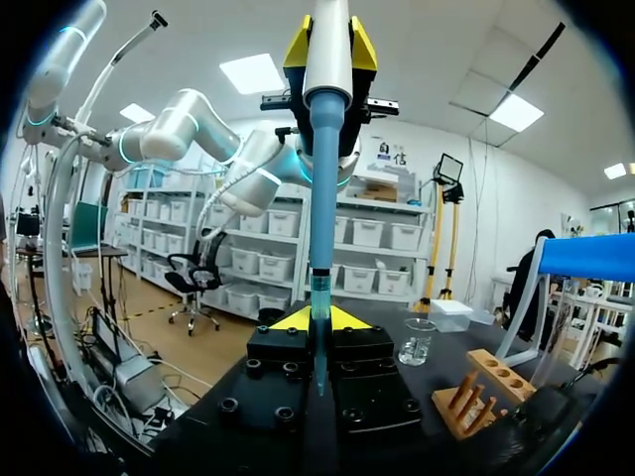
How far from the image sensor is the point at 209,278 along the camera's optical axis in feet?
5.407

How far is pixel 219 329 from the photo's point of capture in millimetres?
1648

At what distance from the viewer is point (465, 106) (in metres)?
1.646

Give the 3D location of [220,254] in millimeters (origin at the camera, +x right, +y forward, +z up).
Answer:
(-1037, 1971, -233)

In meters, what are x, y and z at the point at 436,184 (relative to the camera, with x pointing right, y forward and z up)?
(1.052, 1.690, 0.430)

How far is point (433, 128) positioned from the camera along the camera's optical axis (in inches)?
89.92

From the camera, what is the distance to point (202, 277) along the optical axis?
1.583m

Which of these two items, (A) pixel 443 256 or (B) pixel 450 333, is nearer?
(B) pixel 450 333

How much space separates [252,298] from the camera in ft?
6.293

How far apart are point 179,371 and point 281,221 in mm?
1547

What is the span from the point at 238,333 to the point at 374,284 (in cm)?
136.3

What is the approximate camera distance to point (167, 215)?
7.207 feet

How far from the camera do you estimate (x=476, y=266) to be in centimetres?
207.7

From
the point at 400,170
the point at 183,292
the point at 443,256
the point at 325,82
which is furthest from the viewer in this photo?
the point at 400,170

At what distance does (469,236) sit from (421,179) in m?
0.940

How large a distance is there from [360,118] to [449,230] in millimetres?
2467

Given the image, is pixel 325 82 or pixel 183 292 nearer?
pixel 325 82

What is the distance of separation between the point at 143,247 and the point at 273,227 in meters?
2.150

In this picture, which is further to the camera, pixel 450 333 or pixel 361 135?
pixel 361 135

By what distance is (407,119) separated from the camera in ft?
7.445

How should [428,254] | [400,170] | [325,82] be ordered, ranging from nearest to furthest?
[325,82]
[428,254]
[400,170]

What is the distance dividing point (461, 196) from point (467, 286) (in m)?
1.173

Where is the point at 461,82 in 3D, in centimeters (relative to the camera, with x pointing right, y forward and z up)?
(139.8, 132.5, 148.6)
